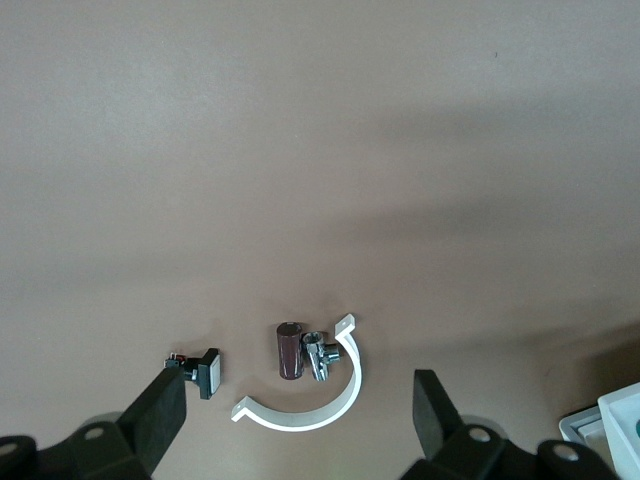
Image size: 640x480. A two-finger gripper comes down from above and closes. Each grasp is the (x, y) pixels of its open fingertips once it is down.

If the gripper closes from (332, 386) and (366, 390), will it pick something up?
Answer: Yes

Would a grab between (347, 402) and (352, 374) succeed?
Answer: No

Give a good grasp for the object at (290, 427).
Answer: [[327, 385], [361, 407]]

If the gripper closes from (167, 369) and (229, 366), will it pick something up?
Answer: Yes

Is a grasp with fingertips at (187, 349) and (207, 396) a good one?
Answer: Yes

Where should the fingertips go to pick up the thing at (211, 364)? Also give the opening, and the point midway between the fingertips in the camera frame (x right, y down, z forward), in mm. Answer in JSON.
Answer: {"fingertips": [[186, 388], [235, 350]], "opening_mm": 84, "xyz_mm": [-136, 152, 465]}

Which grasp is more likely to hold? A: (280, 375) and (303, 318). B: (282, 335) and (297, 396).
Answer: A

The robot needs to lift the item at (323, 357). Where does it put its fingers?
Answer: [[272, 342], [343, 360]]

